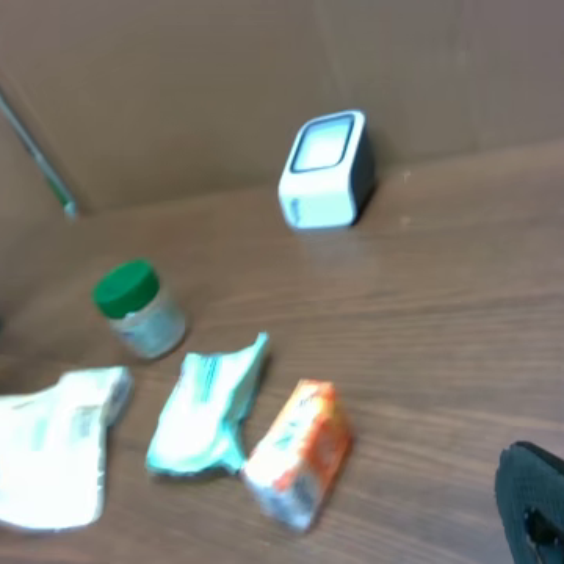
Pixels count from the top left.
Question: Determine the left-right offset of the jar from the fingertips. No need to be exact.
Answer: 12 centimetres left

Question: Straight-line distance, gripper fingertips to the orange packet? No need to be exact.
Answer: 21 centimetres

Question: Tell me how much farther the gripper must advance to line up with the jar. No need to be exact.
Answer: 35 centimetres

